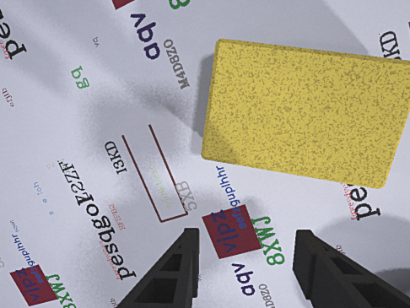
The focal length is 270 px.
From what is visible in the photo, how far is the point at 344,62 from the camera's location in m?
0.11

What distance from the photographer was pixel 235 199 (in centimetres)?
16.9

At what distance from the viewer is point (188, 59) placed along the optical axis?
153 mm

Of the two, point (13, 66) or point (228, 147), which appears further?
point (13, 66)

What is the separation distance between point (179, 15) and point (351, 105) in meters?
0.10

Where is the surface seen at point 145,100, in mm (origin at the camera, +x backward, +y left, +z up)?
(-162, 36, 32)

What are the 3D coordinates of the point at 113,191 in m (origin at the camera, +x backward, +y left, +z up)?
(-0.181, 0.062, -0.026)

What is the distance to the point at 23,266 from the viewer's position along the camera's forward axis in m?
0.21

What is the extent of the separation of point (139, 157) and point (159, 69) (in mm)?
56

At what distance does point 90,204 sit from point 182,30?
12.9 cm

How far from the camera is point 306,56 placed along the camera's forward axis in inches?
4.46

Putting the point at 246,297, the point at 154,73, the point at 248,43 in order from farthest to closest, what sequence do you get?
1. the point at 246,297
2. the point at 154,73
3. the point at 248,43

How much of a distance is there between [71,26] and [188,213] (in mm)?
134

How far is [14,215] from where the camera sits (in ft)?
0.65

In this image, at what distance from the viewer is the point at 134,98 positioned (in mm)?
163

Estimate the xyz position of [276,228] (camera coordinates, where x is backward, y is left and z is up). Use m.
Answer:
(-0.170, -0.045, -0.048)

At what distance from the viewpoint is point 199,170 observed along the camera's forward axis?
0.17 metres

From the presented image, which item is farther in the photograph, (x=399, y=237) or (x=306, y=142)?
(x=399, y=237)

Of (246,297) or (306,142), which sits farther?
(246,297)

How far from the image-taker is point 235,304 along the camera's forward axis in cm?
18.8

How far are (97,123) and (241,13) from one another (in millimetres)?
107

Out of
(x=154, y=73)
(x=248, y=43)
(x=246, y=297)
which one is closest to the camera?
(x=248, y=43)

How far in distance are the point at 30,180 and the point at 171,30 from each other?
0.14 metres
